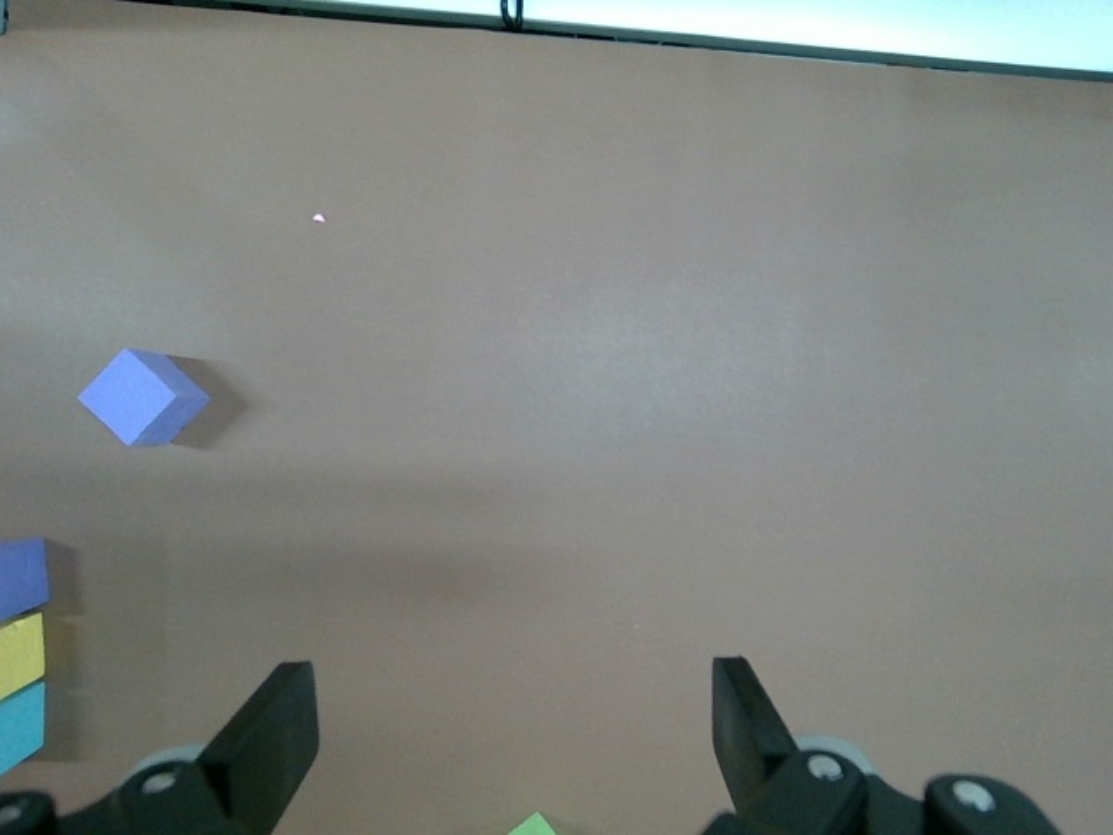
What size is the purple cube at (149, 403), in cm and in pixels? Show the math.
Actual size ≈ 8.2 cm
Edges: (108, 364), (180, 432)
Apparent size = √((180 − 108)² + (432 − 364)²) = 99 px
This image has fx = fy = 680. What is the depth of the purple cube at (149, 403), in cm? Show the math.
Depth = focal length × actual size / apparent size = 680 × 8.2 / 99 = 56.3 cm
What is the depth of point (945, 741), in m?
0.651
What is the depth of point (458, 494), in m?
0.629
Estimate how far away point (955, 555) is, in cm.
64.6
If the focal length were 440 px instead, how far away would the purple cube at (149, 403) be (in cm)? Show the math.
Depth = focal length × actual size / apparent size = 440 × 8.2 / 99 = 36.4 cm
